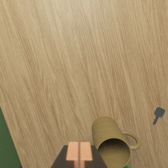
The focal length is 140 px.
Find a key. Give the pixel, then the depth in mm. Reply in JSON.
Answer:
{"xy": [158, 114], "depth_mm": 387}

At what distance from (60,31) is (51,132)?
285 millimetres

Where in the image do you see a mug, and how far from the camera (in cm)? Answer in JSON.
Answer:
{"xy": [113, 147], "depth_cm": 35.6}

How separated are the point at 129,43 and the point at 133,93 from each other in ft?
0.45

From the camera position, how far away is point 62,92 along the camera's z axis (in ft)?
1.24

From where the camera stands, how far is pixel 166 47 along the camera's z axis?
0.36 meters

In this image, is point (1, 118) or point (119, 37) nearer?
point (119, 37)

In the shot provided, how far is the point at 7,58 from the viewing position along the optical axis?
362mm

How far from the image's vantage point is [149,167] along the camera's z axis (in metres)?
0.41

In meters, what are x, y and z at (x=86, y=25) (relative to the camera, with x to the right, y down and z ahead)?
(0.007, -0.152, 0.354)

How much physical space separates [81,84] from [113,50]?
0.12 m

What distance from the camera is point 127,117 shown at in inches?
15.35

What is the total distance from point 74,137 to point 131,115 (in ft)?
0.57

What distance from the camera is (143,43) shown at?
1.191 ft

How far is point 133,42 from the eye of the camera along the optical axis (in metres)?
0.36

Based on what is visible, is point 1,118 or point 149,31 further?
point 1,118

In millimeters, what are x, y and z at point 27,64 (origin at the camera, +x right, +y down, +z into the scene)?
(-155, -54, 365)

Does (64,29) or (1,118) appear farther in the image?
(1,118)

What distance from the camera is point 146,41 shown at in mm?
362
